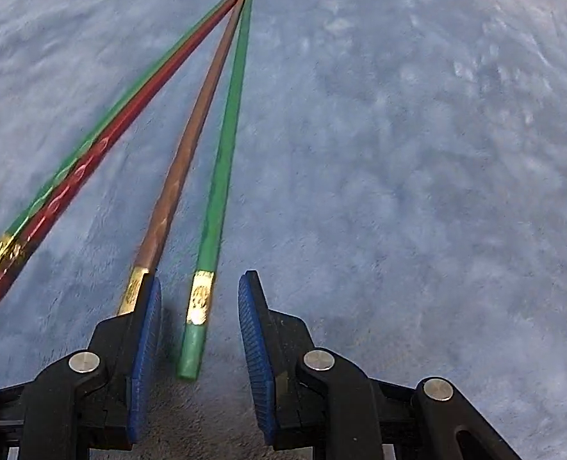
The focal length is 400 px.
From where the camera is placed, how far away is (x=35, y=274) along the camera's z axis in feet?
0.468

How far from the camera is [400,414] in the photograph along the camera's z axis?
3.12 inches

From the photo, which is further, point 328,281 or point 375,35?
point 375,35

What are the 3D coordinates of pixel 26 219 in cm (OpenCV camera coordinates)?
(-11.2, -0.2, 14.9)

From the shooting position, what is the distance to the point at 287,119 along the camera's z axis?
0.604 ft

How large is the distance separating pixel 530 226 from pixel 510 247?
19 mm

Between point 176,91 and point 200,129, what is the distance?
32 mm

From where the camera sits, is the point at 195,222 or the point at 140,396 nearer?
the point at 140,396

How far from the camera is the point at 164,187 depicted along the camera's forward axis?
161mm

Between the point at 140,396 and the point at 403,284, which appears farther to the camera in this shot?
the point at 403,284

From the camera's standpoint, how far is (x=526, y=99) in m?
0.199

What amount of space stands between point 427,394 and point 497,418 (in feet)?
0.263

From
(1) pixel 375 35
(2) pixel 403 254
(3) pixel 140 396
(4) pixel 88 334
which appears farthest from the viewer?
(1) pixel 375 35

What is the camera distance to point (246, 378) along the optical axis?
131 mm

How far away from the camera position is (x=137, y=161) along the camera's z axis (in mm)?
170

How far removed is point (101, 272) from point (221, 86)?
111 millimetres

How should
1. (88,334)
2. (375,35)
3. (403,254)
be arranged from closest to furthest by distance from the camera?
(88,334), (403,254), (375,35)

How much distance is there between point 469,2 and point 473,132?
145 millimetres

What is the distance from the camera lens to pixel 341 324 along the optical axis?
5.58 inches

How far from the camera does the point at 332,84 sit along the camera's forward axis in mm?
196

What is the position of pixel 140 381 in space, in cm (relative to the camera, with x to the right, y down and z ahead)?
(-3.0, 3.4, 7.9)

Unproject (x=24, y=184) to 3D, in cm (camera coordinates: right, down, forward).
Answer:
(-12.4, -2.0, 16.2)

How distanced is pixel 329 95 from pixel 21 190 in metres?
0.161
